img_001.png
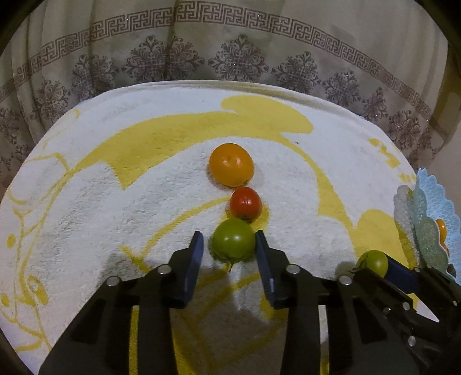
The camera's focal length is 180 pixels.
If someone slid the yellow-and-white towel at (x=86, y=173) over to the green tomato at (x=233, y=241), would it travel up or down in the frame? down
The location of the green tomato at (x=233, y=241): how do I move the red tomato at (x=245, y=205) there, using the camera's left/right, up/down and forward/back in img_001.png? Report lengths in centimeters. left: 0.9 cm / down: 2.0 cm / back: 2.1 cm
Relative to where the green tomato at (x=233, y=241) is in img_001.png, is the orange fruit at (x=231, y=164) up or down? up
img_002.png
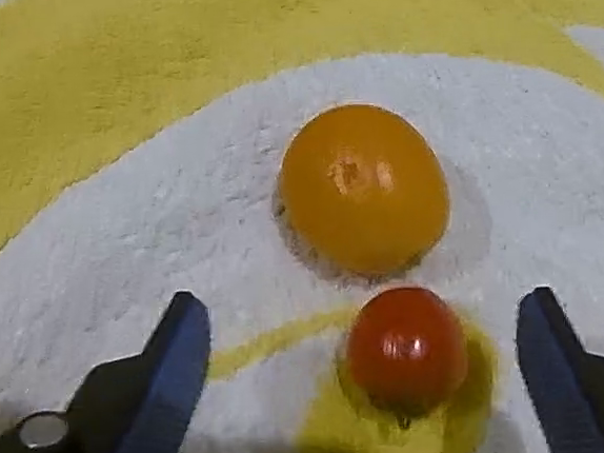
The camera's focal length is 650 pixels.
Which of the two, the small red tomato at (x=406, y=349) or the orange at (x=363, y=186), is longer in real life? the orange
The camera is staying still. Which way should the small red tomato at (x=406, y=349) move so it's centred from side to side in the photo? left
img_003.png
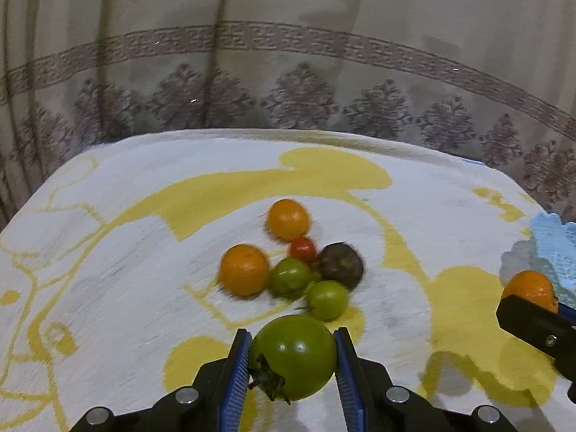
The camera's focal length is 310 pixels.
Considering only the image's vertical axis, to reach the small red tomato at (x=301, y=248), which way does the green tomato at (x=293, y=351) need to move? up
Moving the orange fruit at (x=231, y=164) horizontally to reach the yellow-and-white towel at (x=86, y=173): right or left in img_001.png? left
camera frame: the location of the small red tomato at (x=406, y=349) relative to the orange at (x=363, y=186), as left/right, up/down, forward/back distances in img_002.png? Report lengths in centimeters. right: 0.9 cm / down: 3.1 cm / back: 1.9 cm
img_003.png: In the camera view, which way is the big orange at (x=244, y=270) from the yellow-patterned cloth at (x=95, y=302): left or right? right
